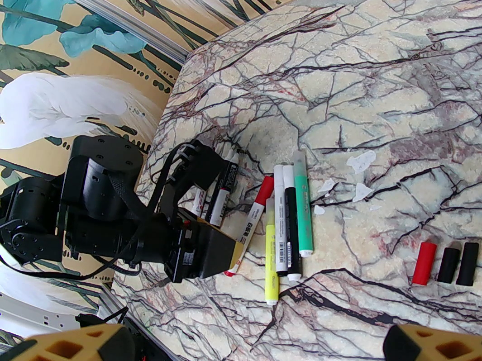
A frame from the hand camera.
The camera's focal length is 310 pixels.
Is my hand nearer to the black cap seen at (x=449, y=262) or to the green pen seen at (x=300, y=175)? Reply in plain English.
Answer:
The answer is the black cap.
Is the red pen cap seen at (x=427, y=251) leftward or rightward of the gripper? Reply in plain English.
Answer:
Should be right.
how far do the fingers have to go forward to get to the red pen cap seen at (x=427, y=251)
No need to be exact. Reply in plain English.
Answer:
Approx. 12 centimeters.
